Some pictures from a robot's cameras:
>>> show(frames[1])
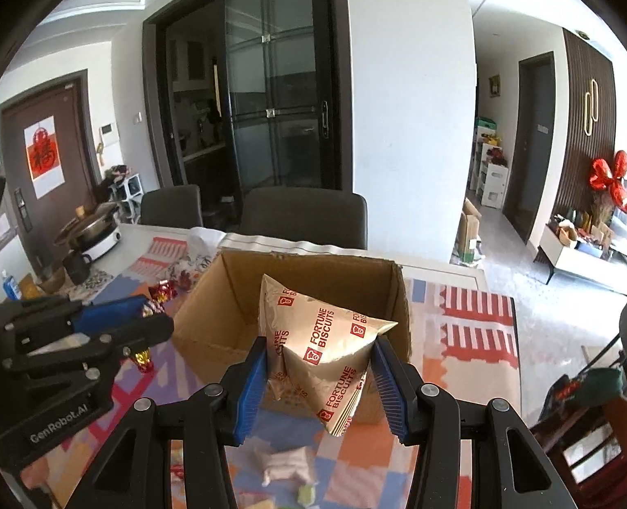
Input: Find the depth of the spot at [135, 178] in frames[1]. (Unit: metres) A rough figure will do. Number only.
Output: 1.7
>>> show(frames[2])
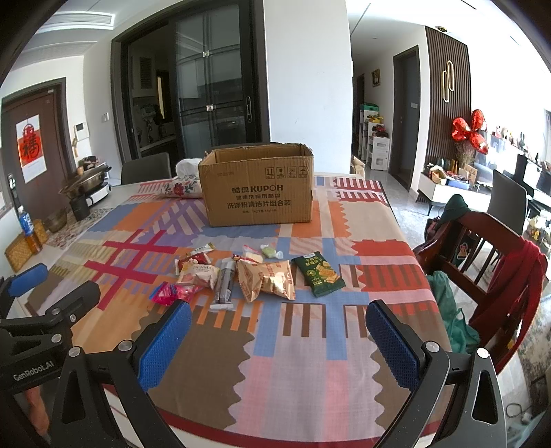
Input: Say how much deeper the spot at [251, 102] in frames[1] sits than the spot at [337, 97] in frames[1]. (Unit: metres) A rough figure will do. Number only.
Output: 0.2
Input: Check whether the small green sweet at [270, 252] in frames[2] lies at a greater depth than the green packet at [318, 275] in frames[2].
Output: yes
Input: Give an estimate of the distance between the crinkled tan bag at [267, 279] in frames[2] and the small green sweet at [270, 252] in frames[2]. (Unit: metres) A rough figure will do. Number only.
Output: 0.1
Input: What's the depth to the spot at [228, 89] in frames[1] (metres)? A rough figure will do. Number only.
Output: 1.3
